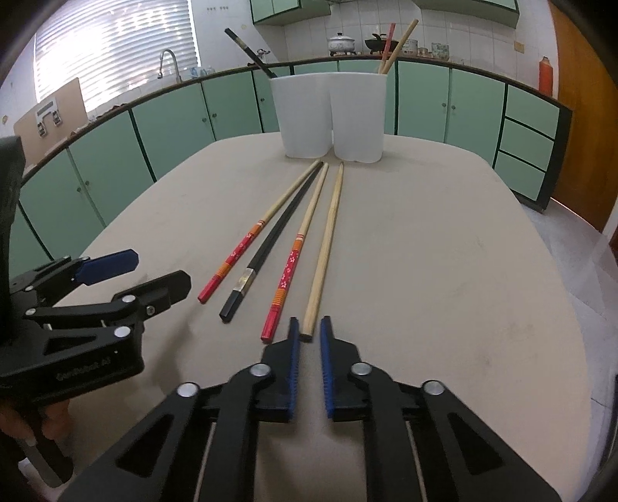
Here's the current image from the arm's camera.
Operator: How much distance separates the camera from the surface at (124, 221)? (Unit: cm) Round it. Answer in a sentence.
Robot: The surface at (124, 221) appears at a camera distance of 27cm.
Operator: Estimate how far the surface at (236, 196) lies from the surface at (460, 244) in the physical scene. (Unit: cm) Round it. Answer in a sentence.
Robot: The direct distance between the surface at (460, 244) and the surface at (236, 196) works out to 23cm.
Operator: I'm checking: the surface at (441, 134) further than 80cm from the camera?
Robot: yes
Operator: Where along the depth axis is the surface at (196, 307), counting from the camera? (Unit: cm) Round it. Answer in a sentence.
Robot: Relative to the camera, the surface at (196, 307) sits at a depth of 15cm.
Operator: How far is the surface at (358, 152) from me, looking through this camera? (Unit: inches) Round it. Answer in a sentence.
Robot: The surface at (358, 152) has a depth from the camera of 11in.
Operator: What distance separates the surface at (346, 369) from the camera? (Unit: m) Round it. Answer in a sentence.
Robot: The surface at (346, 369) is at a depth of 0.08m.
